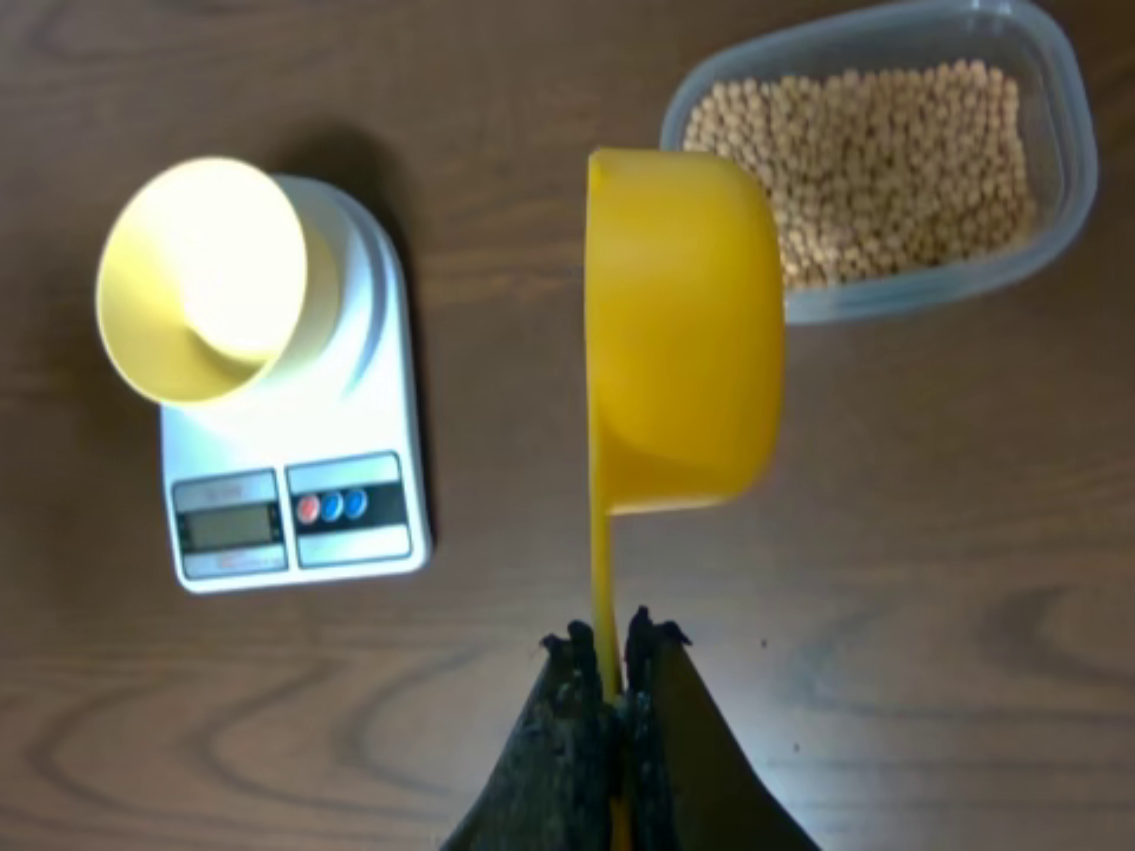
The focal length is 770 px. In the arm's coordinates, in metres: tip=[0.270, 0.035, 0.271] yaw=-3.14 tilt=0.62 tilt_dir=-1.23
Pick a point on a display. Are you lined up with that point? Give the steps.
Display: pixel (230, 528)
Where the gripper would land if lowered straight down: (734, 582)
Offset right in the image ≈ -0.268 m
Offset up in the image ≈ 0.024 m
Image right, in the arm's axes = (cos(yaw), sin(yaw)) = (cos(-3.14), sin(-3.14)) = (-1.000, -0.002)
Image up, in the arm's axes = (-sin(yaw), cos(yaw)) = (0.002, -1.000)
Move = offset right × image right + offset up × image up = -0.268 × (-1.000, -0.002) + 0.024 × (0.002, -1.000) = (0.268, -0.023) m
Target = tip + move = (0.270, 0.035) + (0.268, -0.023) = (0.538, 0.012) m
Length of the move = √(0.268² + (-0.023)²) = 0.269 m
Lined up (within 0.02 m)? 0.269 ≥ 0.02, so no
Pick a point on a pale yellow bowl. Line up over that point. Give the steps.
Pale yellow bowl: pixel (218, 291)
Where the gripper would land if lowered straight down: (734, 582)
Offset right in the image ≈ -0.262 m
Offset up in the image ≈ 0.147 m
Image right, in the arm's axes = (cos(yaw), sin(yaw)) = (cos(-3.14), sin(-3.14)) = (-1.000, -0.002)
Image up, in the arm's axes = (-sin(yaw), cos(yaw)) = (0.002, -1.000)
Move = offset right × image right + offset up × image up = -0.262 × (-1.000, -0.002) + 0.147 × (0.002, -1.000) = (0.262, -0.146) m
Target = tip + move = (0.270, 0.035) + (0.262, -0.146) = (0.532, -0.111) m
Length of the move = √(0.262² + (-0.146)²) = 0.300 m
Lined up before moving (within 0.02 m)? 0.300 ≥ 0.02, so no
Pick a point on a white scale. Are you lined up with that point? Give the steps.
White scale: pixel (294, 476)
Where the gripper would land if lowered straight down: (734, 582)
Offset right in the image ≈ -0.227 m
Offset up in the image ≈ 0.051 m
Image right, in the arm's axes = (cos(yaw), sin(yaw)) = (cos(-3.14), sin(-3.14)) = (-1.000, -0.002)
Image up, in the arm's axes = (-sin(yaw), cos(yaw)) = (0.002, -1.000)
Move = offset right × image right + offset up × image up = -0.227 × (-1.000, -0.002) + 0.051 × (0.002, -1.000) = (0.227, -0.051) m
Target = tip + move = (0.270, 0.035) + (0.227, -0.051) = (0.497, -0.016) m
Length of the move = √(0.227² + (-0.051)²) = 0.233 m
Lined up (within 0.02 m)? 0.233 ≥ 0.02, so no
